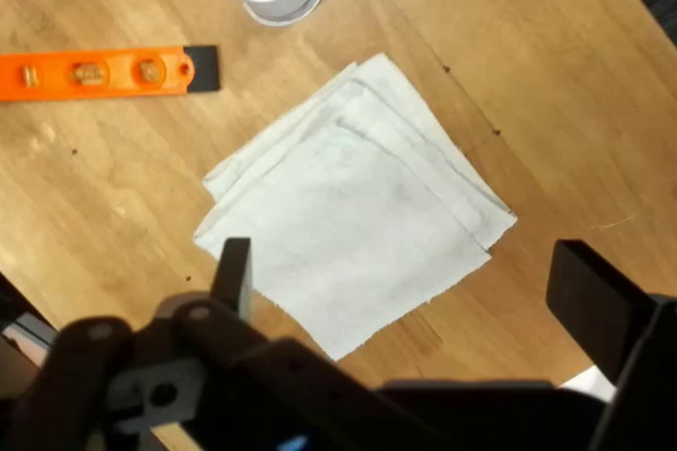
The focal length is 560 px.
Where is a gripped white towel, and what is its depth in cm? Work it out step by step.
Pixel: (371, 214)
Edges: (272, 123), (415, 306)
Size in the image = √((415 − 272)² + (306 − 123)²) = 232 px
Real size ≈ 20.6 cm
Distance from the camera = focal length × real size / size in the image = 560 × 20.6 / 232 = 49.7 cm
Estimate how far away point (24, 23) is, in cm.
49.0
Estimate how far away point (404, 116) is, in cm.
46.3
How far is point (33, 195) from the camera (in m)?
0.53
